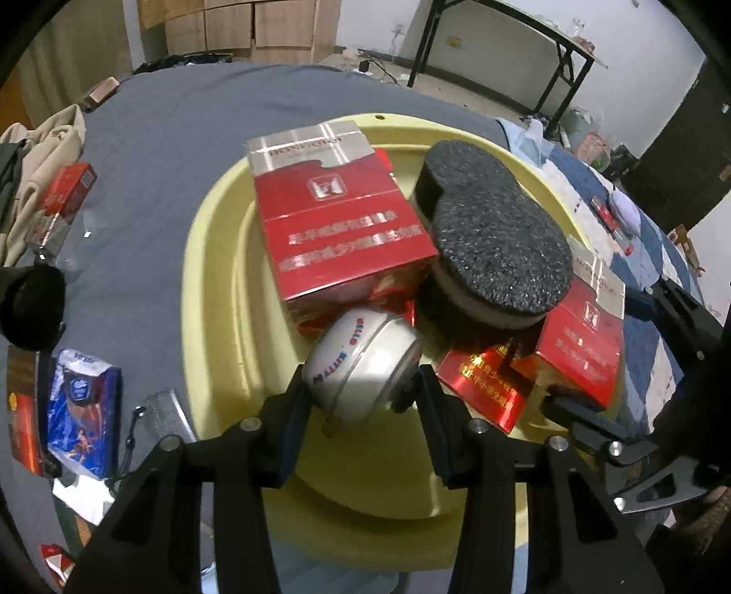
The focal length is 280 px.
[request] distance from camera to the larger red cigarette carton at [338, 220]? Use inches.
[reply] 3.8
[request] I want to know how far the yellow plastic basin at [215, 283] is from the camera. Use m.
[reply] 0.120
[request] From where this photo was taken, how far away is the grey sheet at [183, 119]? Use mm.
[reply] 189
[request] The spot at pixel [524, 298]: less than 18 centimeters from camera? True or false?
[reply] True.
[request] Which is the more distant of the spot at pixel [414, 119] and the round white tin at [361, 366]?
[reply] spot at pixel [414, 119]
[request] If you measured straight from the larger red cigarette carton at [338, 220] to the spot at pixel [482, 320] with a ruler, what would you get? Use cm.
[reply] 6.9
